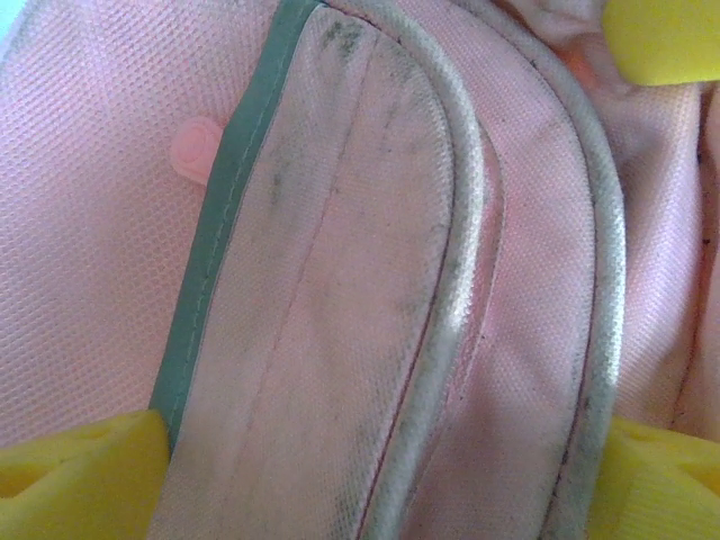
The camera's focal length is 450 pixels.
the grey-green strip @ 243,135 left/right of gripper	Left.
the grey-green strip @ 243,135 forward distance from tips along the gripper's axis	4cm.
EE-frame vertical error the grey-green strip @ 243,135	Up 5cm.
